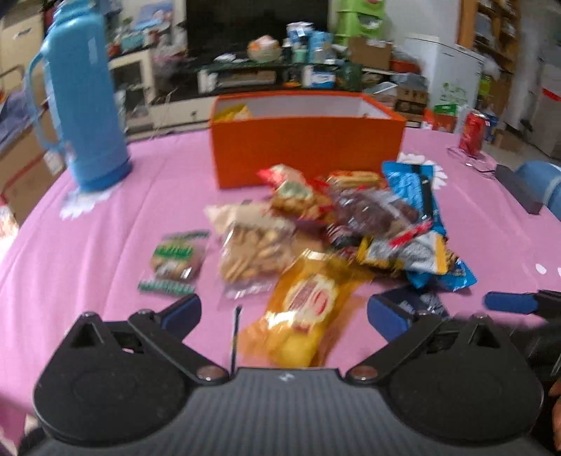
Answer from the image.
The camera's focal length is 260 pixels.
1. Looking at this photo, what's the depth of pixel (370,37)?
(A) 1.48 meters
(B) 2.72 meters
(A) 1.48 meters
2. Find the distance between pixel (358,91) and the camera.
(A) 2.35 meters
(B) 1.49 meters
(B) 1.49 meters
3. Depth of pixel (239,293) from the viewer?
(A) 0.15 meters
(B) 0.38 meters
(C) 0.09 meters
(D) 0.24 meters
(D) 0.24 meters
